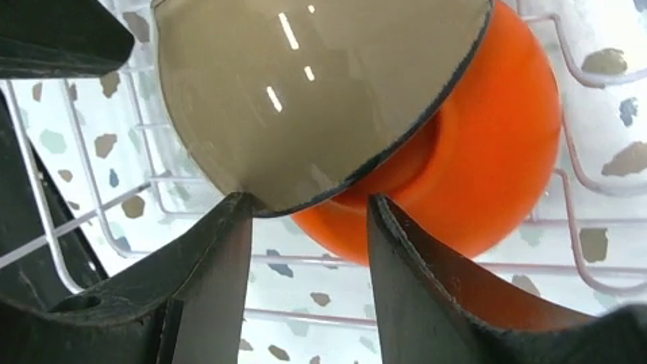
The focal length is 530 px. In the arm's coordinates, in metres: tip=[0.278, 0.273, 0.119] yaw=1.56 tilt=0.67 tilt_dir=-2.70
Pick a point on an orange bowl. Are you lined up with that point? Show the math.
Orange bowl: pixel (477, 159)
Where the gripper would land if lowered straight down: (307, 203)
Error right in the picture ≈ 0.044 m
Error up in the picture ≈ 0.008 m
Picture right, in the arm's axes = (cos(yaw), sin(yaw)) = (cos(1.56), sin(1.56)) = (0.011, 1.000)
Picture up, in the arm's axes = (-sin(yaw), cos(yaw)) = (-1.000, 0.011)
Move = error right × picture right + error up × picture up = 0.044 × (0.011, 1.000) + 0.008 × (-1.000, 0.011) = (-0.008, 0.044) m
Target = tip + move = (0.278, 0.273) + (-0.008, 0.044) = (0.270, 0.317) m
Length of the move = √((-0.008)² + 0.044²) = 0.045 m
Lined up (within 0.02 m)? 0.045 ≥ 0.02, so no
